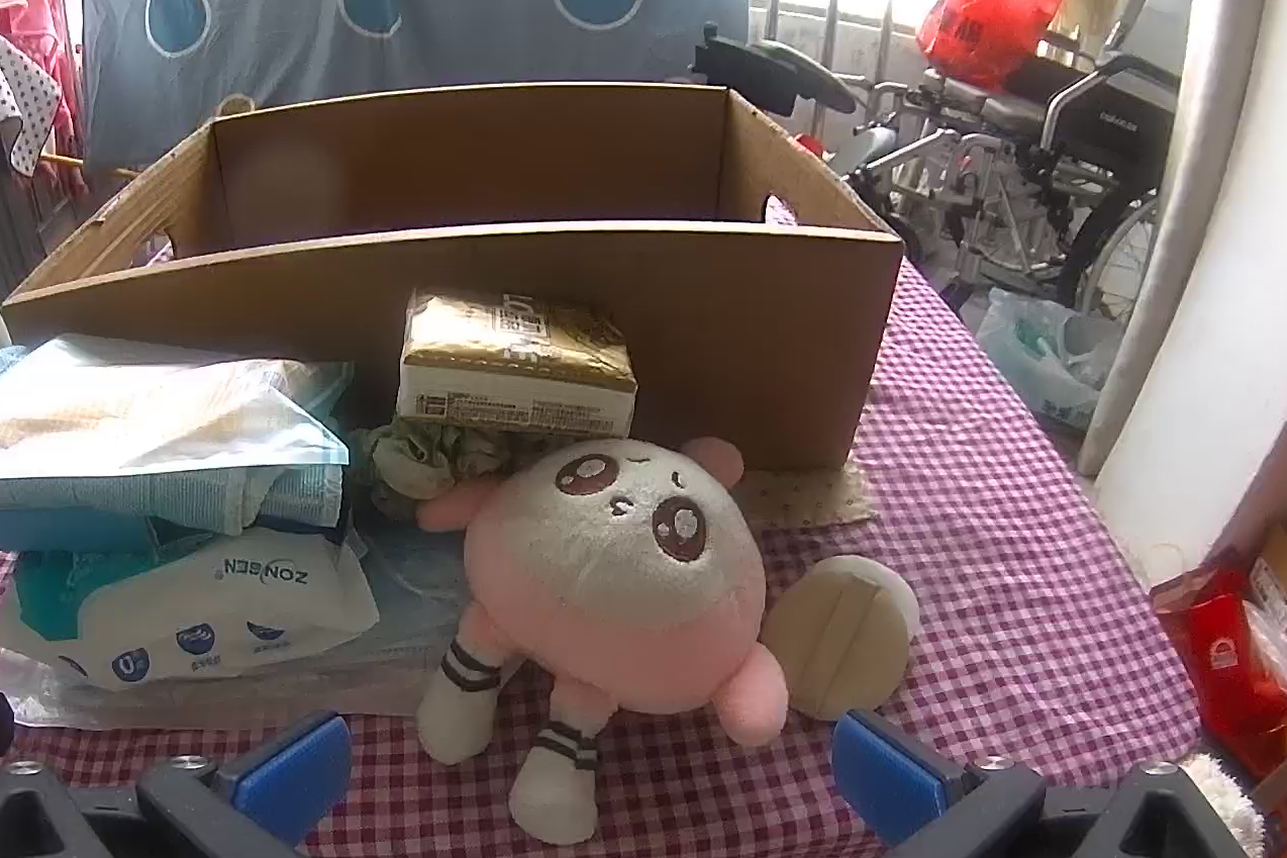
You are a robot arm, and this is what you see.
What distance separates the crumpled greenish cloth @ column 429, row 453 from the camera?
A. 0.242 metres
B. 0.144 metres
A
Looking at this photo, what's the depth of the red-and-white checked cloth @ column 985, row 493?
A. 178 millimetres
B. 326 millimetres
B
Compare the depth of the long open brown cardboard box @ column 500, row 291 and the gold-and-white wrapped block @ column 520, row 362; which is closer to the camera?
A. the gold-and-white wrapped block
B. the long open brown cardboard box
A
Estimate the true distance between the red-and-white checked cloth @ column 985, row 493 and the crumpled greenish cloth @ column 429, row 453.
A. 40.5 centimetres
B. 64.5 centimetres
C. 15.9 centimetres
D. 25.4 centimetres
D
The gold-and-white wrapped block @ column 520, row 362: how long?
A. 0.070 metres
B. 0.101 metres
A
